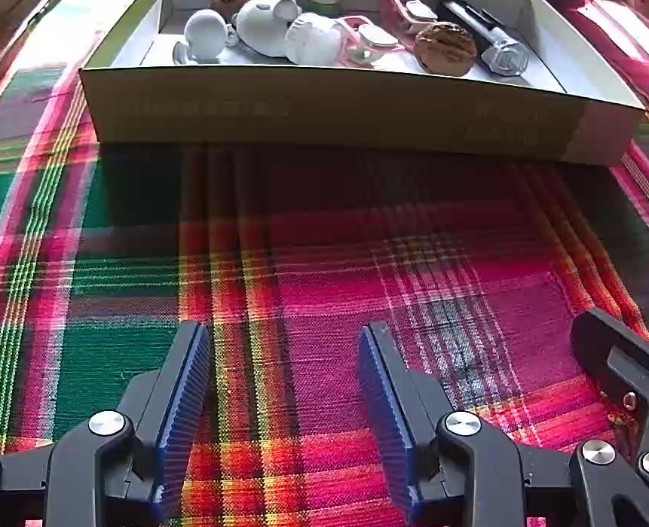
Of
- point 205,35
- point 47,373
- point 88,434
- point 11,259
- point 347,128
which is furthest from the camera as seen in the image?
point 205,35

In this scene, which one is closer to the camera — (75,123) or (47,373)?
(47,373)

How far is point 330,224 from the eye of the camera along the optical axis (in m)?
0.16

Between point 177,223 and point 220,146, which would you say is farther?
point 220,146

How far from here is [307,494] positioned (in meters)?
0.11

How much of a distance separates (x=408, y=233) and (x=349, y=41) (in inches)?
4.56

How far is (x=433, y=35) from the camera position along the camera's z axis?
20.3cm

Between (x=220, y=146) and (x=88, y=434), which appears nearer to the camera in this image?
(x=88, y=434)

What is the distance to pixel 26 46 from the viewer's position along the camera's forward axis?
231 mm

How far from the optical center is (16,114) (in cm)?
18.8

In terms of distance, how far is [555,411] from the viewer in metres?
0.12

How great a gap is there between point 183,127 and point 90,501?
144mm

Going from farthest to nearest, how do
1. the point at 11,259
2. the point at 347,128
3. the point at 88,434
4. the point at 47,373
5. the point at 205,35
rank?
the point at 205,35 > the point at 347,128 > the point at 11,259 > the point at 47,373 > the point at 88,434

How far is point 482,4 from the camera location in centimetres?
26.1

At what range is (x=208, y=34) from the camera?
20.2cm

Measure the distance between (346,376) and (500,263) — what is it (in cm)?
6.8

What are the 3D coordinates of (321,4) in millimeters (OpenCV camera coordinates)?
(1, -148, 236)

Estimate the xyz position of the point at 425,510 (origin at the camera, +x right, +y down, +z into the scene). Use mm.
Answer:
(18, 42, 69)

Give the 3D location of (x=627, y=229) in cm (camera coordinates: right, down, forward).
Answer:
(13.2, -1.1, 17.0)

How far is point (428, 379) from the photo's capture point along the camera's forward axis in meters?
0.10

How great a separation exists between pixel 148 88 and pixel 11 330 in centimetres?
9.9

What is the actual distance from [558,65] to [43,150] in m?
0.28

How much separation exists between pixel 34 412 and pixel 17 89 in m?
0.19
